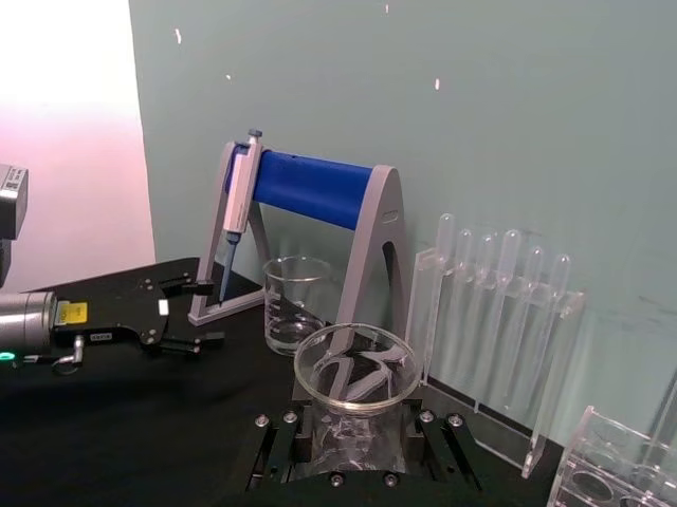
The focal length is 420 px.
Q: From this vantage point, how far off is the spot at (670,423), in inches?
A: About 14.5 in.
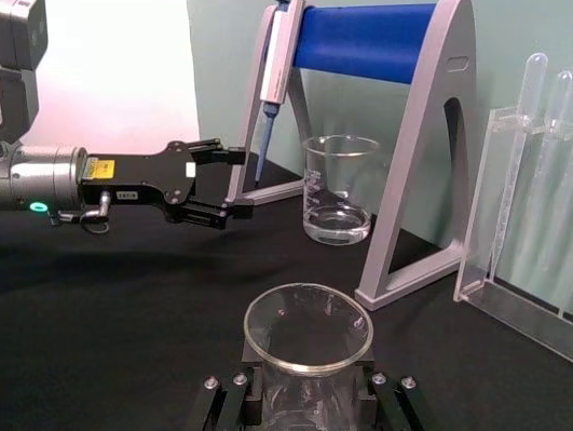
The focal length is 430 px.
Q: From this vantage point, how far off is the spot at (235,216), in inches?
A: About 15.0 in.
